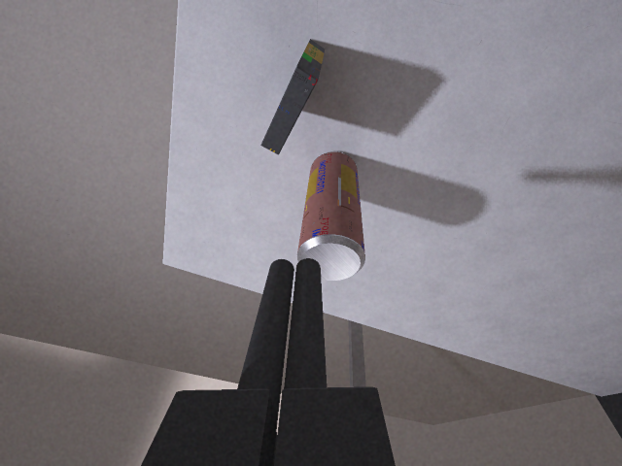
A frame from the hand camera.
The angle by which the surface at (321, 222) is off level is 90°.
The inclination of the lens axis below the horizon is 45°.
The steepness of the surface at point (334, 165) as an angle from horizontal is 90°.
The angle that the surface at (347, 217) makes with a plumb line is 0°.
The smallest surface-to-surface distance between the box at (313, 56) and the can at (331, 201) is 5.2 centimetres.
